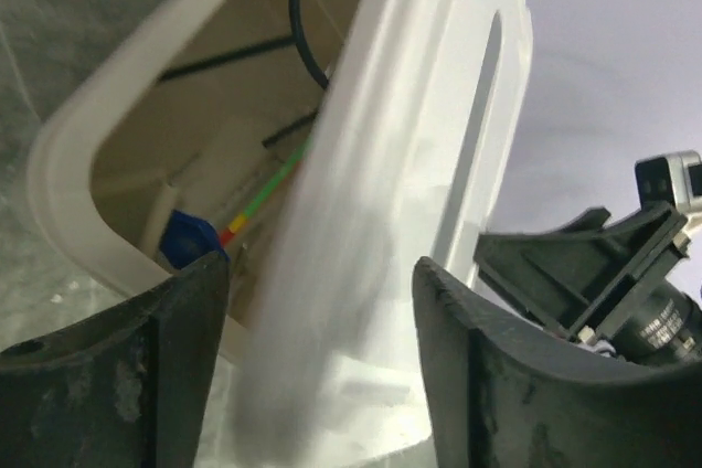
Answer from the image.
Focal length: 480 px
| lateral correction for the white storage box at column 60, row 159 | 7.1 cm left |
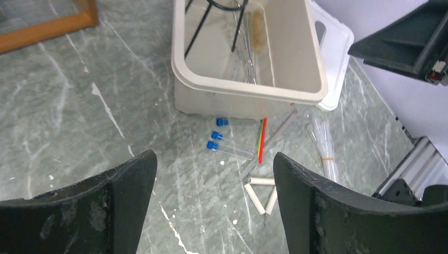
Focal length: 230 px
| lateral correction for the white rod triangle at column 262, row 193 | 7.3 cm right |
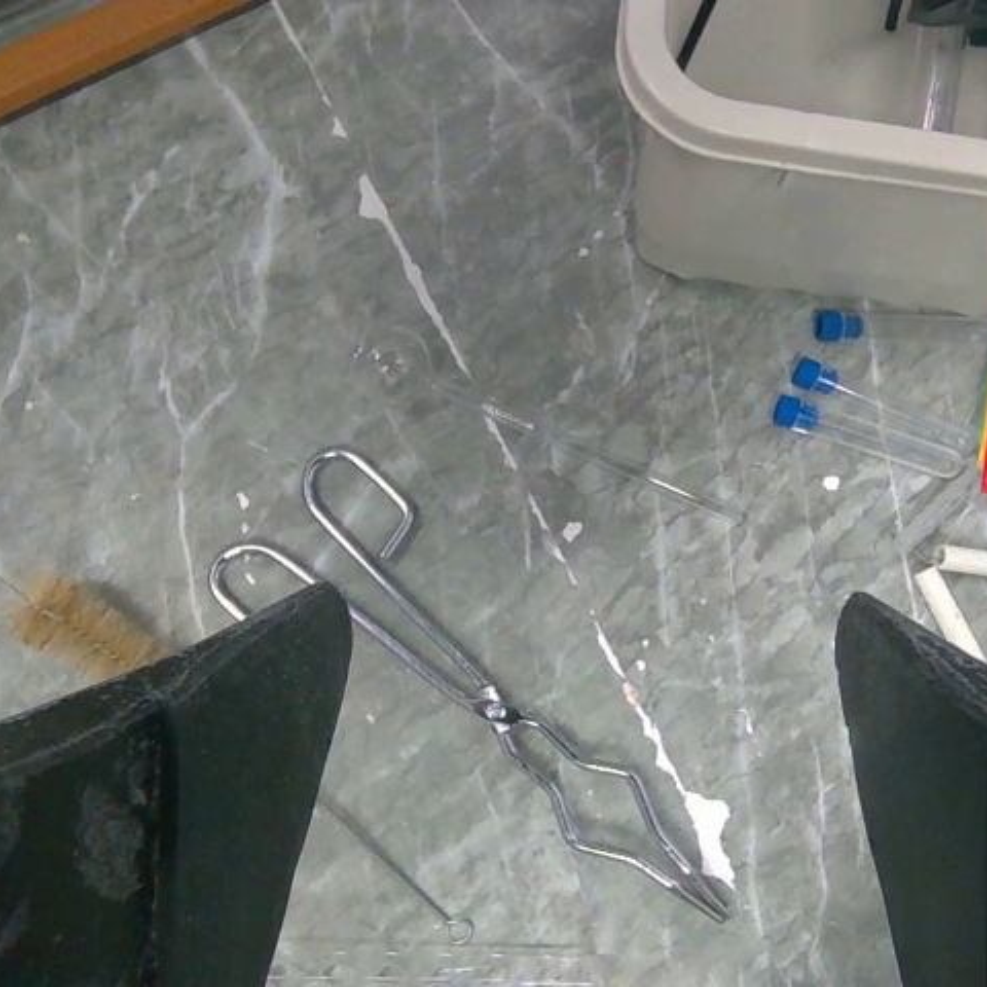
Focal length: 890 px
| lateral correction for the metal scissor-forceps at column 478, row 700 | 5.2 cm left |
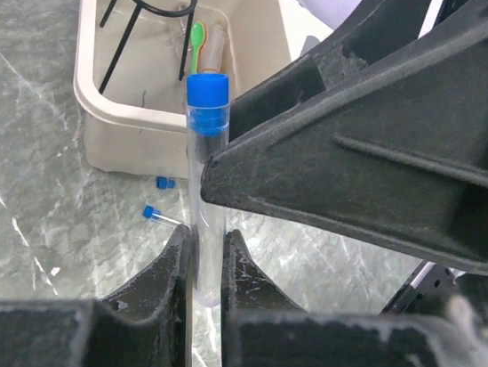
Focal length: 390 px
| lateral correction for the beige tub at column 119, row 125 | 8.4 cm left |
